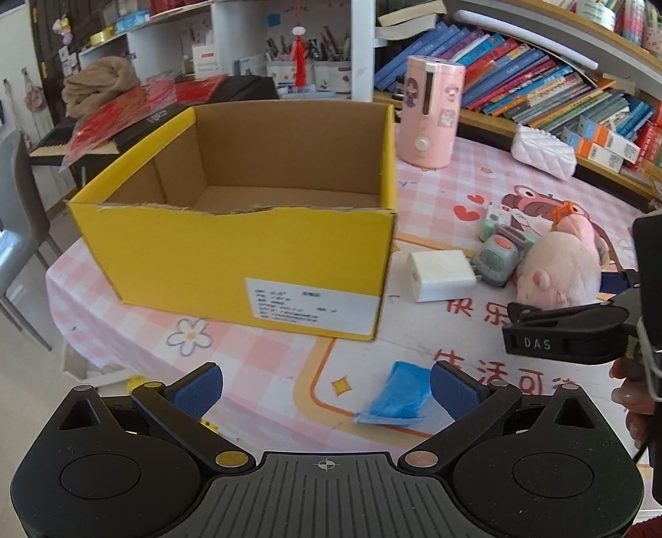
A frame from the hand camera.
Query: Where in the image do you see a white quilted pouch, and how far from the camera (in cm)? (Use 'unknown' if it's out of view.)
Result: column 543, row 153, 44.4 centimetres
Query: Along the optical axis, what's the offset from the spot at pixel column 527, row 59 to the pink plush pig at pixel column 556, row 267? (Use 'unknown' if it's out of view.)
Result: -25.9 centimetres.
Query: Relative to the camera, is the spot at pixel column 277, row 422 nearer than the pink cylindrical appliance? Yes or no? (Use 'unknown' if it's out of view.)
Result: Yes.
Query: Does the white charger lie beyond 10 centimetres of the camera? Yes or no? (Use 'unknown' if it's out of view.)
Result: Yes.
